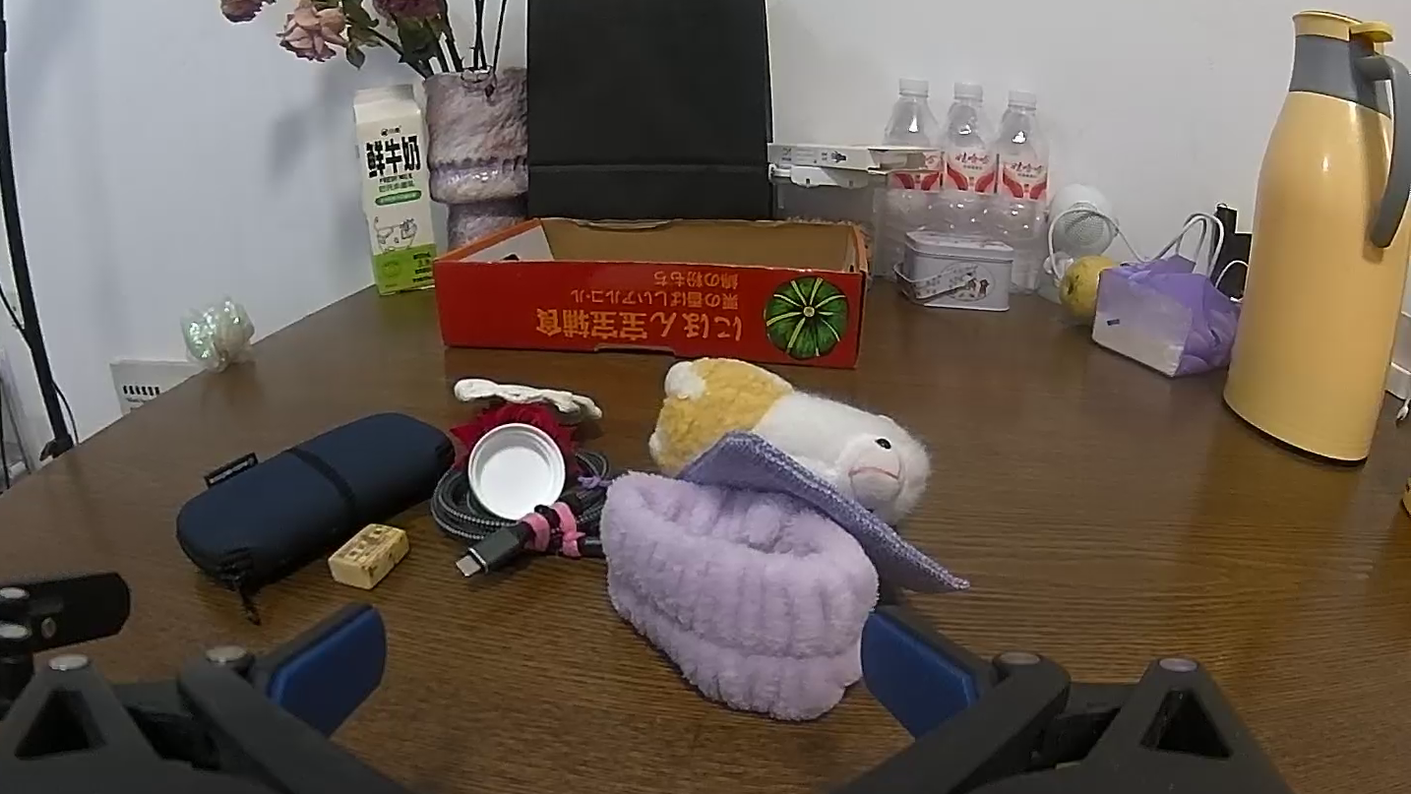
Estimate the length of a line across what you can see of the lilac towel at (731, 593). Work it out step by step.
True size ≈ 6.8 cm
Edges: (710, 697), (753, 491)
Size in pixels = √((753 − 710)² + (697 − 491)²) = 210 px
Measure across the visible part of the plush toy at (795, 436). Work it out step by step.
True size ≈ 11.7 cm
Edges: (662, 408), (929, 466)
Size in pixels = √((929 − 662)² + (466 − 408)²) = 273 px
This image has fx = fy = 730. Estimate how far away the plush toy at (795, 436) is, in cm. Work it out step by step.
Depth = focal length × true size ÷ size in pixels = 730 × 11.7 ÷ 273 = 31.3 cm
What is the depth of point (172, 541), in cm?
32.3
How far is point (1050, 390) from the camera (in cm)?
46.1
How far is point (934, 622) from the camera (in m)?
0.253
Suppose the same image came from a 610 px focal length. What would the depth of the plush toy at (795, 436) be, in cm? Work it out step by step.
Depth = focal length × true size ÷ size in pixels = 610 × 11.7 ÷ 273 = 26.1 cm
